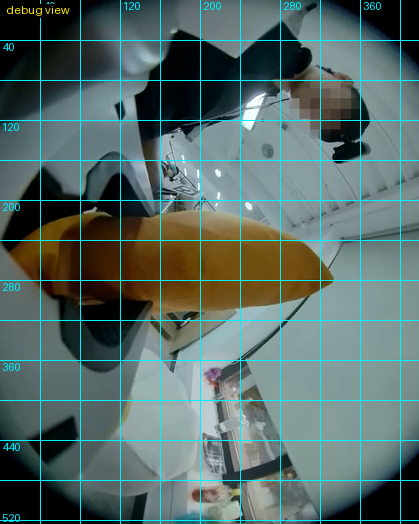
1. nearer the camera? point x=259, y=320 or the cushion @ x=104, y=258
cushion @ x=104, y=258
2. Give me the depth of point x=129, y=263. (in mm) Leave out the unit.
79
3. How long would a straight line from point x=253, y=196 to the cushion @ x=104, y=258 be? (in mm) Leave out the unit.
2663
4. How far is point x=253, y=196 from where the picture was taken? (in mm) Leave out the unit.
2221
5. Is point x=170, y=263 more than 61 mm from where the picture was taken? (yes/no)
Yes
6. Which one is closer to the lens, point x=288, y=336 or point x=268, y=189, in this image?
point x=288, y=336
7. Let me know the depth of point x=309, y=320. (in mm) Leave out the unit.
834
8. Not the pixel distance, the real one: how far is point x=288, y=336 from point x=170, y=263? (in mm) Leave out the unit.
1223
